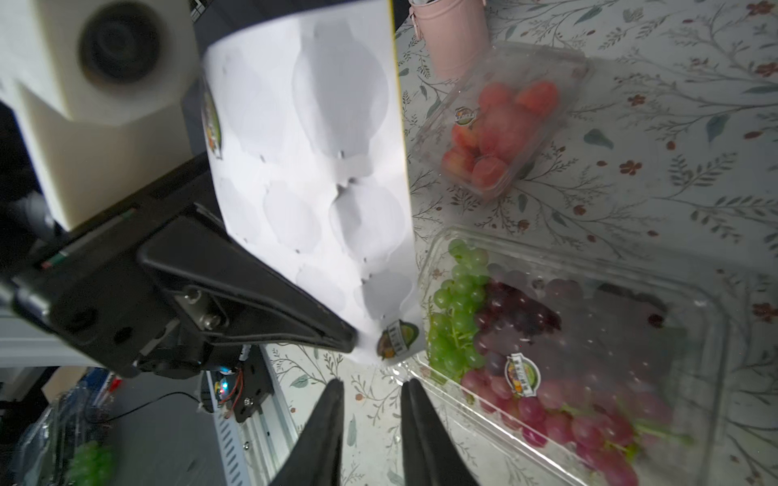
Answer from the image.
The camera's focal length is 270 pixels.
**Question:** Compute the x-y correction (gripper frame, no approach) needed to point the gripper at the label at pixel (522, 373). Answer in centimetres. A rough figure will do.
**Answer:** Right: 10 cm, down: 7 cm

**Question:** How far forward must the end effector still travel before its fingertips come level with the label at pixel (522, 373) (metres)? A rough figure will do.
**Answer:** ~0.06 m

